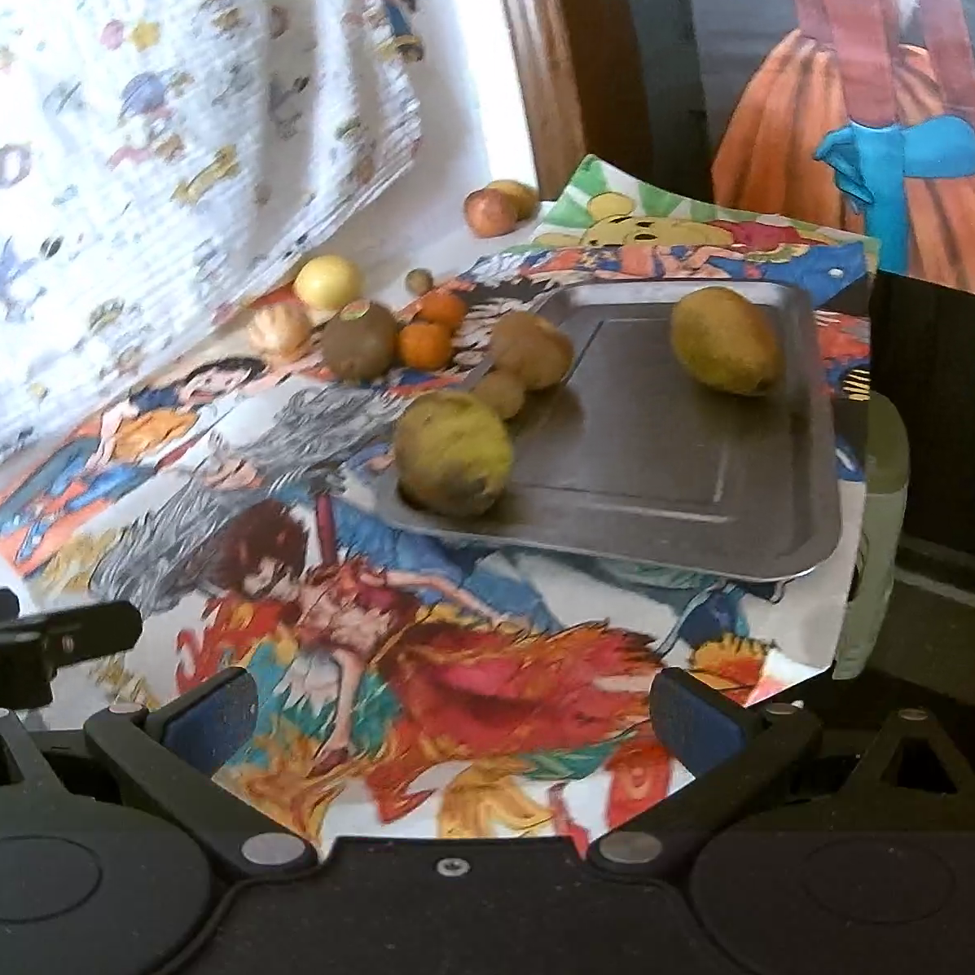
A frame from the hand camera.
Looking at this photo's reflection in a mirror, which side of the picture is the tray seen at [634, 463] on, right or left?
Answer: Left
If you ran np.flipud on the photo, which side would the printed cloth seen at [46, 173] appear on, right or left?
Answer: Left
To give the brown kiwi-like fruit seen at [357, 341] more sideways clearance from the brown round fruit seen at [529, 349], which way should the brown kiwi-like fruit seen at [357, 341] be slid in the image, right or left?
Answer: Left
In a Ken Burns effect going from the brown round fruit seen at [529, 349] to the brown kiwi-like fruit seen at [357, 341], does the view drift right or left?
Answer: Left
